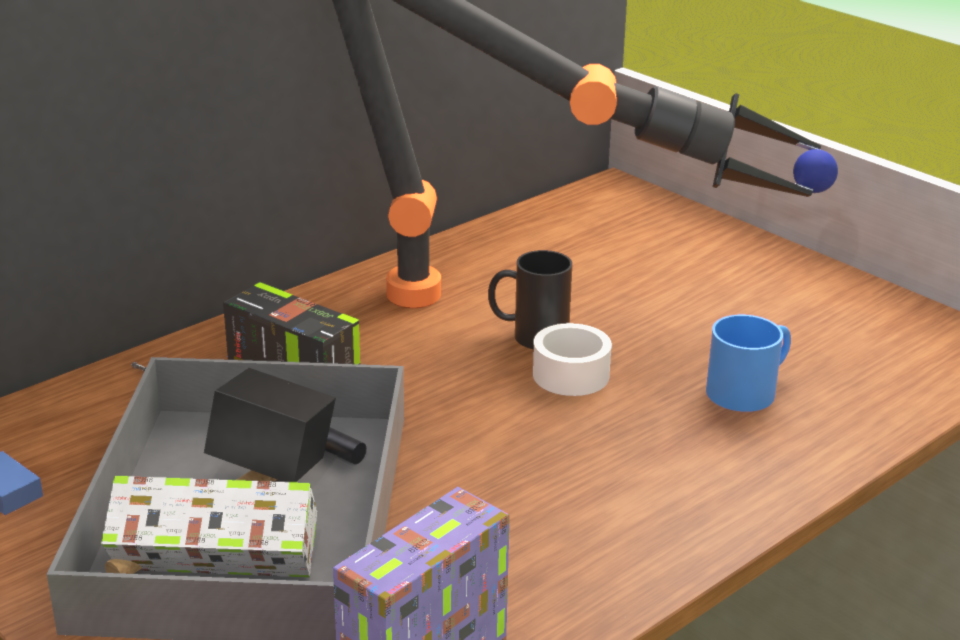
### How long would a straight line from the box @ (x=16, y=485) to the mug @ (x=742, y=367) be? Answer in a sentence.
I'd say 0.84 m.

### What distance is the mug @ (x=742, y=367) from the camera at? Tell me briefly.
1.72 m, roughly.

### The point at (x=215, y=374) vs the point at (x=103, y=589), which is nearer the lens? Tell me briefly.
Going with the point at (x=103, y=589).

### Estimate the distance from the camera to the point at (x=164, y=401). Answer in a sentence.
That's 1.72 m.

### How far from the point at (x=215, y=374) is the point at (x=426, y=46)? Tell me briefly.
About 0.61 m apart.

